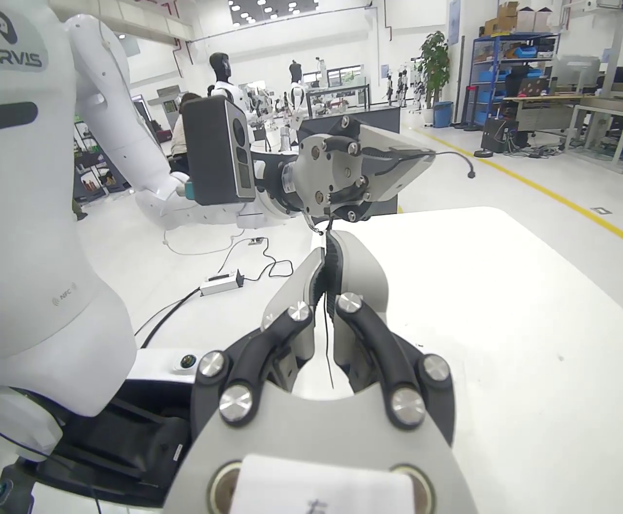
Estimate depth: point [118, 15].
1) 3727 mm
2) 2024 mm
1) 3727 mm
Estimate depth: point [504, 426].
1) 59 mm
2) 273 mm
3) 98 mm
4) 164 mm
2) 273 mm
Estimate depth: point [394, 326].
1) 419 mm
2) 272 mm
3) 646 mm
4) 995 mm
1) 419 mm
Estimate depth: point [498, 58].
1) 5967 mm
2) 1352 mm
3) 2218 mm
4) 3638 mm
4) 3638 mm
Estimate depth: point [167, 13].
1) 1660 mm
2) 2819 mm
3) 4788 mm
3) 4788 mm
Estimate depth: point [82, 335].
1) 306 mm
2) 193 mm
1) 306 mm
